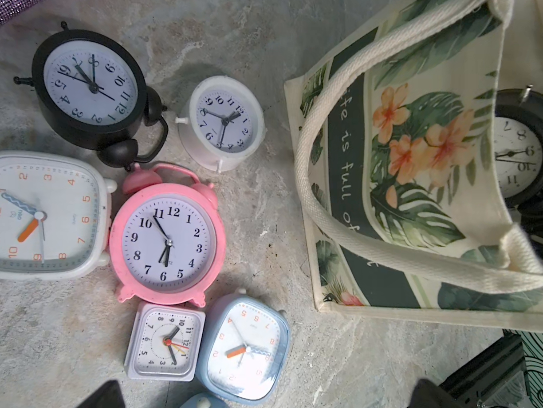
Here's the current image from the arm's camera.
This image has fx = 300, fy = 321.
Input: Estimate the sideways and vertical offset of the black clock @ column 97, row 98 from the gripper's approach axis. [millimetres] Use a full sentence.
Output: In the gripper frame, pointing the fingers straight at the black clock @ column 97, row 98 calls for a shift of 152 mm left and 58 mm up.
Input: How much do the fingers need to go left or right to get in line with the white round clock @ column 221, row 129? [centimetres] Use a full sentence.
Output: The left/right gap between the gripper fingers and the white round clock @ column 221, row 129 measures 5.0 cm left.
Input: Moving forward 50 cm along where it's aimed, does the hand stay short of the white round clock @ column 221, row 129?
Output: Nope.
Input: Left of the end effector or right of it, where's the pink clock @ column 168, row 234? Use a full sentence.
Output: In the photo, the pink clock @ column 168, row 234 is found to the left of the gripper.
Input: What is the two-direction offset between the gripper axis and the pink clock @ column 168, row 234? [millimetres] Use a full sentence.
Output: To center the pink clock @ column 168, row 234 on the tool axis, the gripper moves 95 mm left and 54 mm down.
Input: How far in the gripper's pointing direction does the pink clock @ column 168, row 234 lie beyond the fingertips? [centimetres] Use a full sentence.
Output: The gripper's remaining advance to be level with the pink clock @ column 168, row 234 is 18.7 cm.
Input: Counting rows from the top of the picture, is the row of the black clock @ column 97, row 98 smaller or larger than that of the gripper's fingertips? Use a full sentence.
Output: The row number is smaller for the black clock @ column 97, row 98.
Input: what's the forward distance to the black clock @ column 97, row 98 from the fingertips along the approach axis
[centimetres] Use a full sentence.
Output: Measured along the approach axis, the fingertips are short of the black clock @ column 97, row 98 by 22.2 cm.
